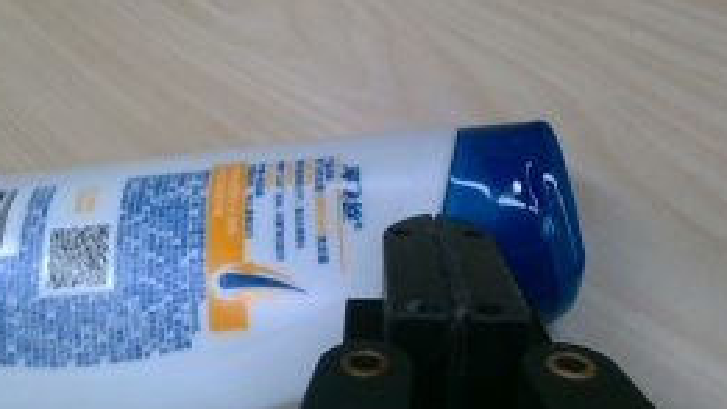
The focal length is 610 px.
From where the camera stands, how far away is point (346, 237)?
10.7 centimetres

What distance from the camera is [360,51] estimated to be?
184mm

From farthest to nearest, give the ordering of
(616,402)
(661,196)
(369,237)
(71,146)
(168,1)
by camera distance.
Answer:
(168,1) → (71,146) → (661,196) → (369,237) → (616,402)

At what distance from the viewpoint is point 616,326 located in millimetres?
136

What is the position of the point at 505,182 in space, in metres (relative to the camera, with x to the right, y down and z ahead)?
(0.026, -0.004, 0.109)

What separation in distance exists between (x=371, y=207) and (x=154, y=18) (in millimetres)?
127

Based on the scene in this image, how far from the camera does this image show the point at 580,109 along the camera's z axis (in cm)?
16.5

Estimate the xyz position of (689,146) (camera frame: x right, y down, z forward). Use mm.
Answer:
(85, -15, 156)

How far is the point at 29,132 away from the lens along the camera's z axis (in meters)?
0.18

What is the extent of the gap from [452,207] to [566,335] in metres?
0.05

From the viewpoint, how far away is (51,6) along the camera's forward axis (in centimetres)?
20.9

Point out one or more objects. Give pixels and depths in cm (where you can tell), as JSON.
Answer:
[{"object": "bottle", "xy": [118, 285]}, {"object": "blue cap", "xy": [522, 201], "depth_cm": 10.4}]

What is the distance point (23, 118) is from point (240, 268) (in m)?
0.11

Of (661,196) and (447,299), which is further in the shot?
(661,196)

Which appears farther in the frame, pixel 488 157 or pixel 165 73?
pixel 165 73

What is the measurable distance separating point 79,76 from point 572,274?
0.16m

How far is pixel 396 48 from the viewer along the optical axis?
18.3cm

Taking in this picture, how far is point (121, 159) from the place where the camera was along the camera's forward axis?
6.86 inches
